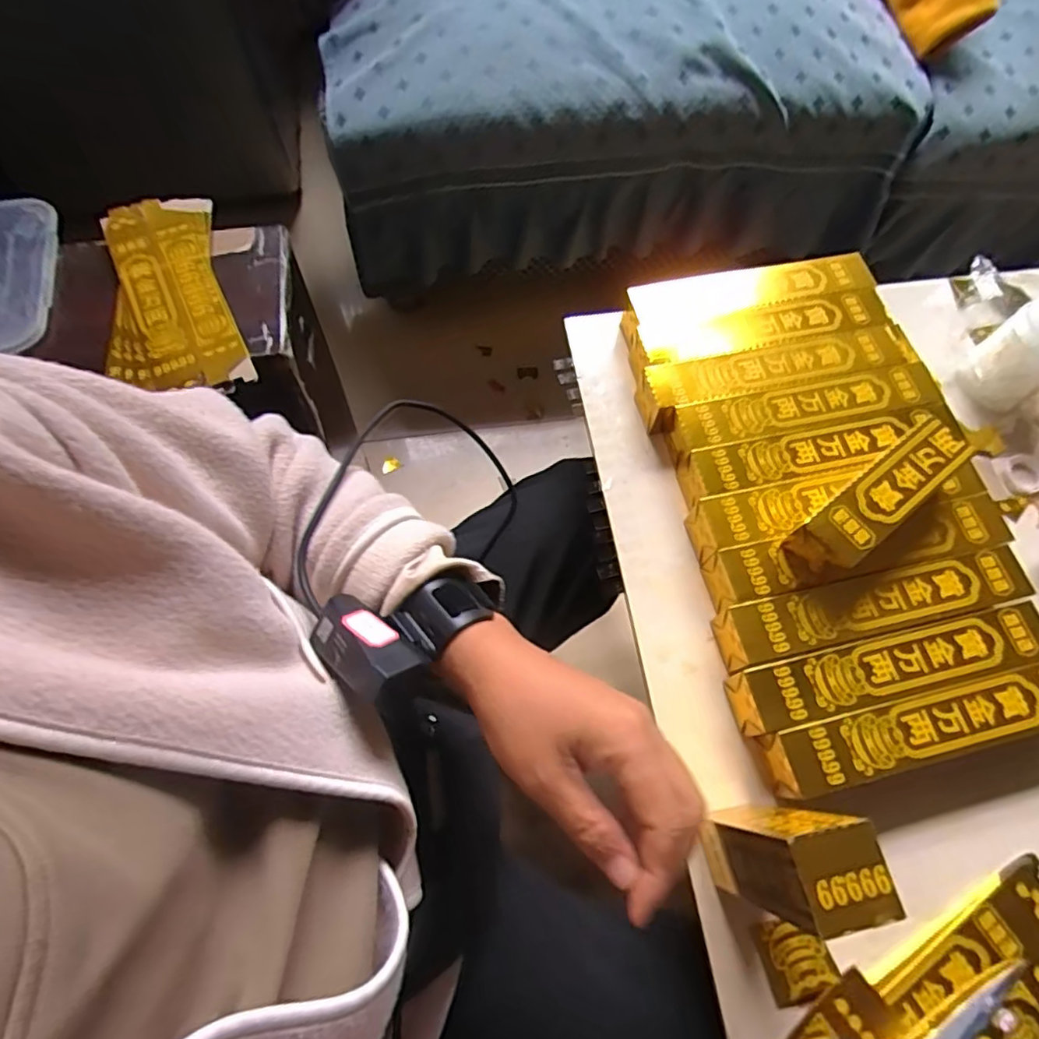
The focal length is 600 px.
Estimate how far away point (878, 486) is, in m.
0.429
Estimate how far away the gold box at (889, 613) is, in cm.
46.1
